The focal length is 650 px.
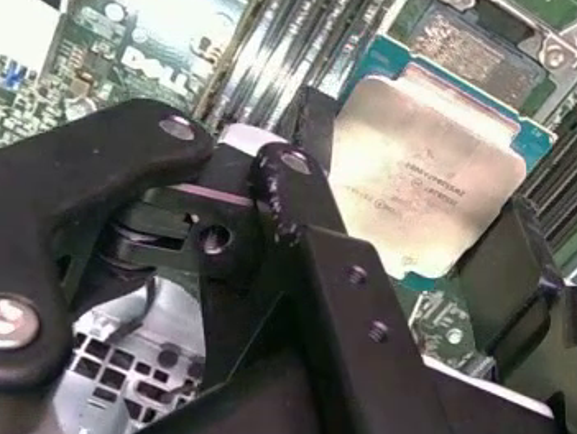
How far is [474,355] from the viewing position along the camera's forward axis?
12.51 inches

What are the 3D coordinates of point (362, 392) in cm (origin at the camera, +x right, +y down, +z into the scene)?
(0.8, 1.8, 6.7)

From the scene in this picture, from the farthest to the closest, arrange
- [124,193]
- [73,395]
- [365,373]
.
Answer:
[73,395]
[124,193]
[365,373]

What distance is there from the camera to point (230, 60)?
25.0cm

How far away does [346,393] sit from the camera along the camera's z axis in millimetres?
67

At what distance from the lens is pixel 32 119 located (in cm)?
27.8

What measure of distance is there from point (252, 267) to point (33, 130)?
0.20 metres

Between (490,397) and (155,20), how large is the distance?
20.4 centimetres

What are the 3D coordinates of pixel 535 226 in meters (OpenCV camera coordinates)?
(0.053, 0.002, 0.136)

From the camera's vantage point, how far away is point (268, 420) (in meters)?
0.07

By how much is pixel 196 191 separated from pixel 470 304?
0.07m

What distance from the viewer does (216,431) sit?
6.6 cm

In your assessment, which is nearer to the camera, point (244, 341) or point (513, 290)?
point (244, 341)

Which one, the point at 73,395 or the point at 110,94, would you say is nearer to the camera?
the point at 110,94

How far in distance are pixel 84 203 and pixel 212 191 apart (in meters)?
0.03

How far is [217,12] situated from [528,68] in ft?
0.38

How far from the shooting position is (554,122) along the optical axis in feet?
0.81

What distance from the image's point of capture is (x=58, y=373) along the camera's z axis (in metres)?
0.06

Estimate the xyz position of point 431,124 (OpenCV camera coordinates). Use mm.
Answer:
(30, -19, 134)

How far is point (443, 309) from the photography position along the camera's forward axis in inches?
12.01

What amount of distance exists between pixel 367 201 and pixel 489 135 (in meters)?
0.03

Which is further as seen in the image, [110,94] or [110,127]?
[110,94]

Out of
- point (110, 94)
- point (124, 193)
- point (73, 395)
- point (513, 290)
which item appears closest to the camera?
point (124, 193)
